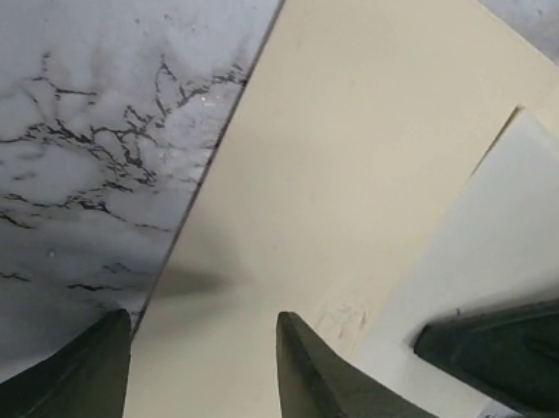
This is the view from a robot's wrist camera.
(1) How far is the paper seen at x=382, y=91 from my fingertips? (in mm) Return JSON.
Solution: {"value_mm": 80}
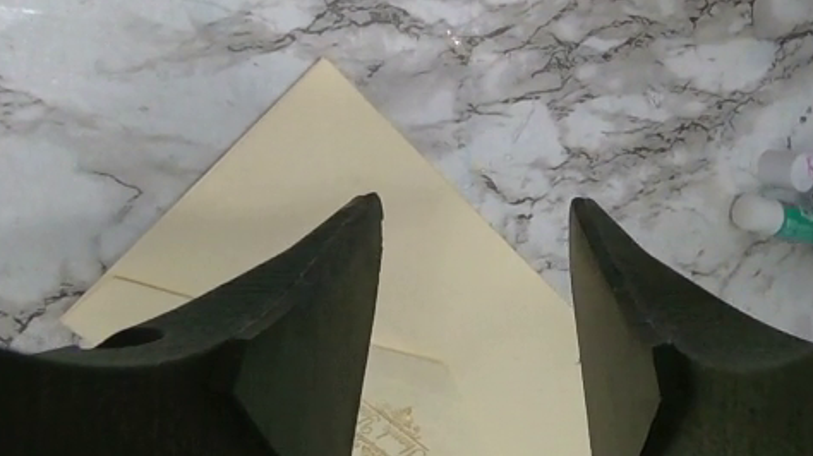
(2) How far is the envelope from my fingertips? (in mm) Return JSON.
Solution: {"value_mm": 154}
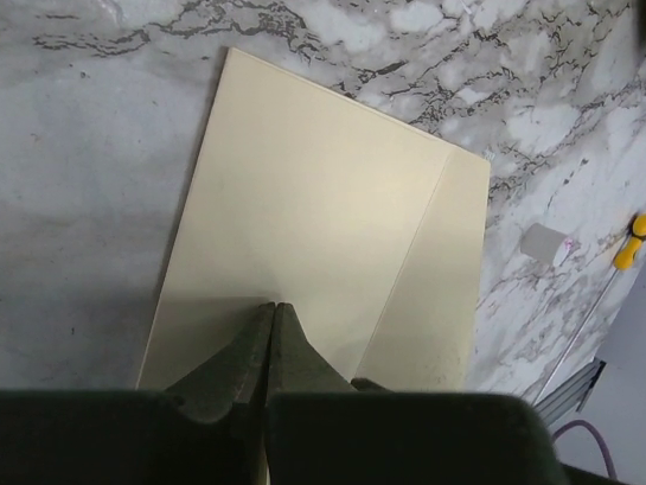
(3) How far is the pale yellow paper envelope from my fingertips? (in mm) Return JSON.
Solution: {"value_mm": 38}
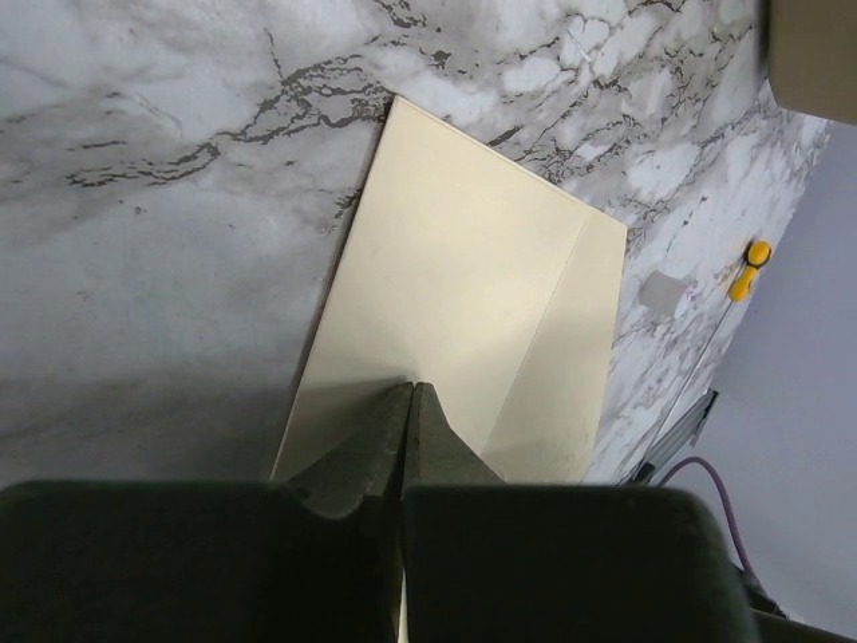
(4) How far is the pale yellow paper envelope from my fingertips? (in mm) Return JSON.
Solution: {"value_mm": 36}
